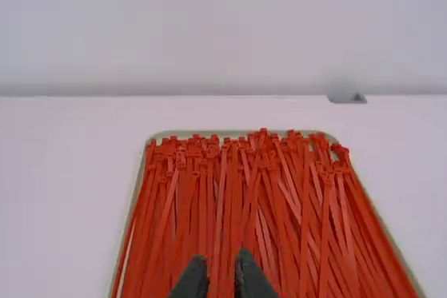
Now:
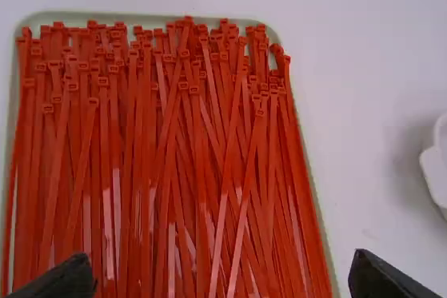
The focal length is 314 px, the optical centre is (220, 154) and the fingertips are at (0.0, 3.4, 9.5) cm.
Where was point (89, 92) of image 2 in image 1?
[192, 168]
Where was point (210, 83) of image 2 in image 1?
[284, 166]
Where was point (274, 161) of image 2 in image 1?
[347, 216]
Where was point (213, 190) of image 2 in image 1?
[293, 237]
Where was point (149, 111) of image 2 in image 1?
[237, 182]
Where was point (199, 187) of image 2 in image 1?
[280, 232]
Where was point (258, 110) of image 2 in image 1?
[326, 180]
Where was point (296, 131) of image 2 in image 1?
[363, 195]
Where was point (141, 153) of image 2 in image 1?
[230, 208]
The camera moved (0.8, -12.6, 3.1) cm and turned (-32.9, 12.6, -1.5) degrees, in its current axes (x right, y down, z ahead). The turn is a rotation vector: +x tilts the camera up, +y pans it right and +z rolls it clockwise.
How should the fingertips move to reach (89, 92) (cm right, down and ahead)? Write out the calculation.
Same point in image 1: (192, 168)
Lens distortion: small
Corrected for the turn = (192, 168) rotated by (32.9, -12.6, 1.5) degrees = (109, -37)
Parallax in y = -37 − 92 = -129 px
Pixels from centre = -37 − 154 = -191 px
Depth = (focal length × move down − pixels from centre × move ahead) ÷ parallax = (314 × (-12.6) − (-191) × 3.1) ÷ (-129) = (-3956.4 − (-592.1)) ÷ (-129) = -3364.3 ÷ (-129) = 26.1 cm
Right of the camera ≈ -11.0 cm
Down from the camera ≈ -5.3 cm
From the fingertips = (right, down, depth) − fingertips = (-11.0, -5.3, 26.1) − (0.0, 3.4, 9.5) = (-11.0, -8.7, 16.6) cm
Between the fingers? no
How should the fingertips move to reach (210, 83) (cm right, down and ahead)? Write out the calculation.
Same point in image 1: (284, 166)
Lens distortion: small
Corrected for the turn = (284, 166) rotated by (32.9, -12.6, 1.5) degrees = (219, -30)
Parallax in y = -30 − 83 = -113 px
Pixels from centre = -30 − 154 = -184 px
Depth = (focal length × move down − pixels from centre × move ahead) ÷ parallax = (314 × (-12.6) − (-184) × 3.1) ÷ (-113) = (-3956.4 − (-570.4)) ÷ (-113) = -3386 ÷ (-113) = 30.0 cm
Right of the camera = (x − centre x) × depth ÷ focal length = (210 − 220) × 30.0 ÷ 314 = -1.0 cm
Down from the camera = (y − centre y) × depth ÷ focal length = (83 − 154) × 30.0 ÷ 314 = -6.8 cm
From the fingertips = (right, down, depth) − fingertips = (-1.0, -6.8, 30.0) − (0.0, 3.4, 9.5) = (-1.0, -10.2, 20.5) cm
Between the fingers? no
